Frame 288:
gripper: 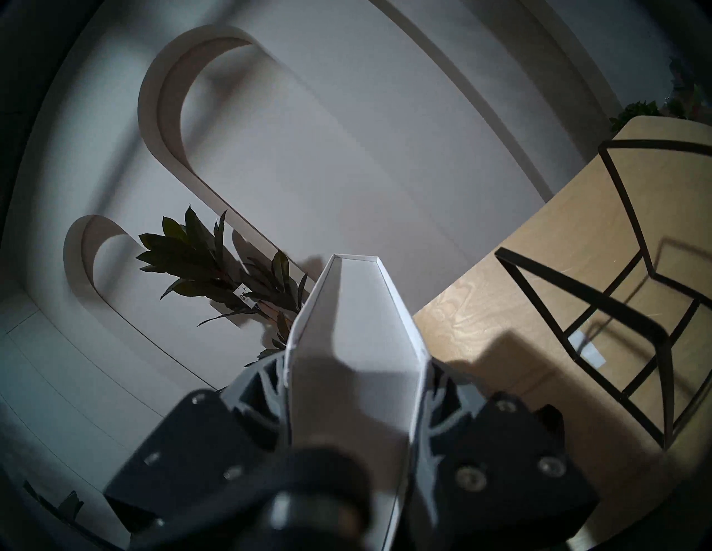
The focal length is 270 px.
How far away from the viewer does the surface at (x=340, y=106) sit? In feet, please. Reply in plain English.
The distance from the camera to the surface at (x=340, y=106) is 4.0 feet.
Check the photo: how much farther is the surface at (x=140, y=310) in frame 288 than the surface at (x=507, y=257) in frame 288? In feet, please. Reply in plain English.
With the surface at (x=507, y=257) in frame 288 set to zero depth, the surface at (x=140, y=310) in frame 288 sits at 5.5 feet.
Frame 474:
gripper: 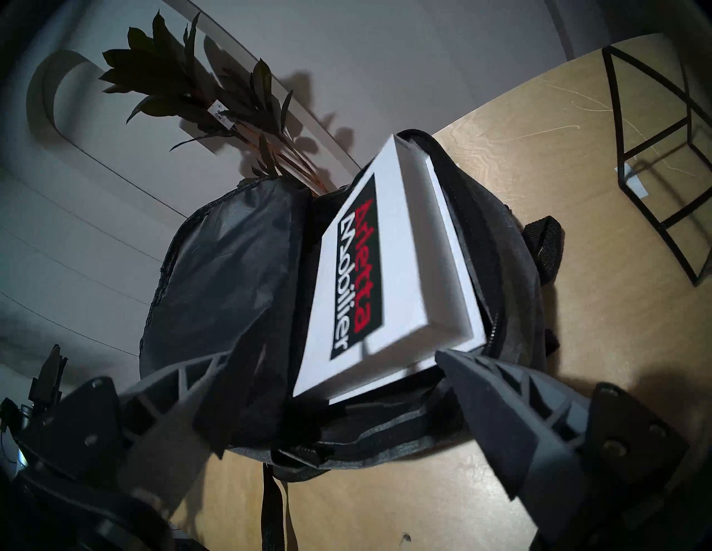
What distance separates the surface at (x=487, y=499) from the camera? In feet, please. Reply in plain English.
Relative to the camera, the surface at (x=487, y=499) sits at a depth of 0.6 feet.
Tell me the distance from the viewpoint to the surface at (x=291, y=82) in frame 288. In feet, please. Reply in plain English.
In camera coordinates, the surface at (x=291, y=82) in frame 288 has a depth of 4.4 feet.
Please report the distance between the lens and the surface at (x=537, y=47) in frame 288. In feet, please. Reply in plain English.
The distance from the camera to the surface at (x=537, y=47) in frame 288 is 4.0 feet.
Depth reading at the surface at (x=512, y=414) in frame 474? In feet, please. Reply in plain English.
The camera sees the surface at (x=512, y=414) in frame 474 at a depth of 0.2 feet.
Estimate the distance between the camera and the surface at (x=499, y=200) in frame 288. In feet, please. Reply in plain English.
The distance between the lens and the surface at (x=499, y=200) in frame 288 is 4.4 feet.
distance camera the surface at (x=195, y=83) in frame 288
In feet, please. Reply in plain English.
The estimated depth of the surface at (x=195, y=83) in frame 288 from the camera is 4.4 feet.
